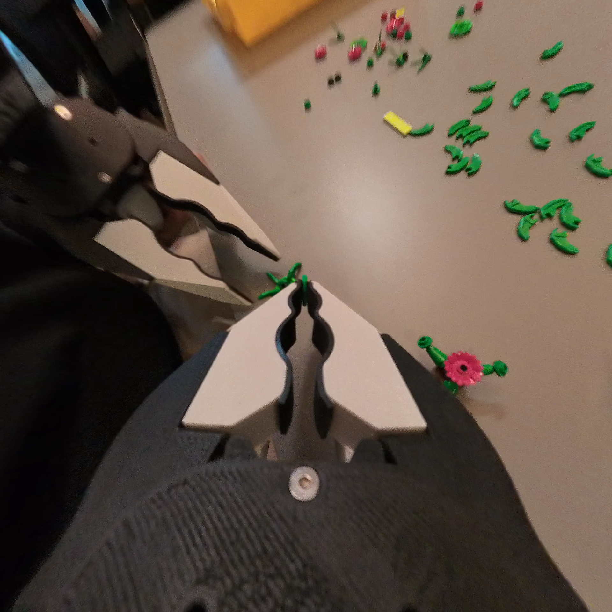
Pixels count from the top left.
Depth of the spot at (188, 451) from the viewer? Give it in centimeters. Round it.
6 cm
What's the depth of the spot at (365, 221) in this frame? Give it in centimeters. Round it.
20 cm
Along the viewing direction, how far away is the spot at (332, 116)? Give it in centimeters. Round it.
26 cm
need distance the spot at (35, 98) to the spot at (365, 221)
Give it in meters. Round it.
0.21 m
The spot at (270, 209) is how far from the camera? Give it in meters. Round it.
0.24 m
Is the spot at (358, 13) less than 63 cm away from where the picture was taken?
Yes
